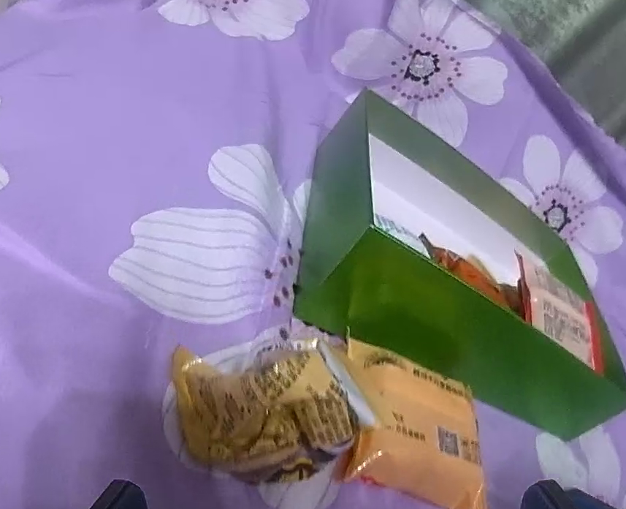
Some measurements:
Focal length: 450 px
Can you tell how far the surface at [381, 471] is from the camera? Answer: It's roughly 17.2 centimetres from the lens.
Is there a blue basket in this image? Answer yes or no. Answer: No
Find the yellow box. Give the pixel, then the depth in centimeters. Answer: I can't see the yellow box here.
Between the crumpled yellow packet and the surface at [359, 249], which is at greater depth? Answer: I'd go with the surface at [359, 249].
Where in the image can you see a flat orange packet? Answer: [421, 449]
the depth at the surface at [229, 386]? Answer: About 13.9 centimetres.
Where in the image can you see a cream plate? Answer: This image doesn't seem to have a cream plate in it.
